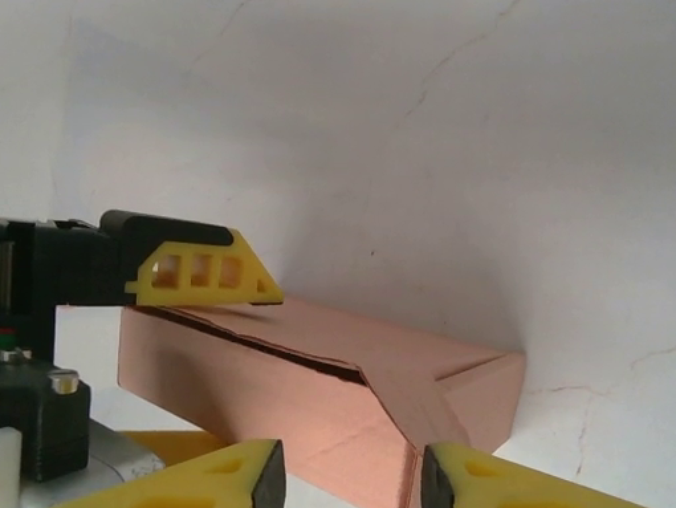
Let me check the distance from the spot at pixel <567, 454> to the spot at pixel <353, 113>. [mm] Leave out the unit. 202
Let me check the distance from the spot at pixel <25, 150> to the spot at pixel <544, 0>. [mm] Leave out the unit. 486
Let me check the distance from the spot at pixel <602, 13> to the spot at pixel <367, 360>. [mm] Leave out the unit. 178
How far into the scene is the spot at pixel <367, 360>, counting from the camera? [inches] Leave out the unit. 6.8
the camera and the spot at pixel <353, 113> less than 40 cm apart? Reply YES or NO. YES
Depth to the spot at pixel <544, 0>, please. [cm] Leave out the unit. 23.7
